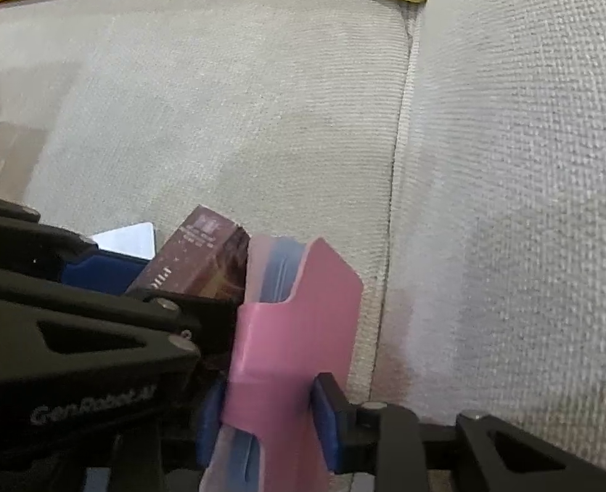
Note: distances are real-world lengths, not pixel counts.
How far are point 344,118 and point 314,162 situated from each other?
0.086ft

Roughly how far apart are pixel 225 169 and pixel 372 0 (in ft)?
0.422

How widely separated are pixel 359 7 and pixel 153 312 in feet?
0.664

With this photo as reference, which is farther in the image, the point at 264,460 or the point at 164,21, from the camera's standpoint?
the point at 164,21

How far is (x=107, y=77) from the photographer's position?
223mm

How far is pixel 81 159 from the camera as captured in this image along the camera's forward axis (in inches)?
8.11

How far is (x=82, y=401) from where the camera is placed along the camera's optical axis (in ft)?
0.209

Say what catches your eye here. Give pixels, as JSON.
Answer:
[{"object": "maroon box", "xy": [199, 254]}]

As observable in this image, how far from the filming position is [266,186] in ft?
0.627

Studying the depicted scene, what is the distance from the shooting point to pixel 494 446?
0.216 ft

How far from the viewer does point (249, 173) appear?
19.4 cm

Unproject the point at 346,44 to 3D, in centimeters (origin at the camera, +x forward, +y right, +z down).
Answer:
(21.6, 2.3, -10.0)

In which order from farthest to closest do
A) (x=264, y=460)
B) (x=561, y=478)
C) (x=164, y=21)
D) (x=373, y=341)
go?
(x=164, y=21) → (x=373, y=341) → (x=264, y=460) → (x=561, y=478)

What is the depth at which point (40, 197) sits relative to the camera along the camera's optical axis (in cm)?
20.1

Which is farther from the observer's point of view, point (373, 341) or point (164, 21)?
point (164, 21)

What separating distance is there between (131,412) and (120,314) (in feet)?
0.067

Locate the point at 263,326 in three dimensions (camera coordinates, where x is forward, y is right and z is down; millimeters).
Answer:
(107, -9, 19)

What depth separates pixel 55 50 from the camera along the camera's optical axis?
237mm
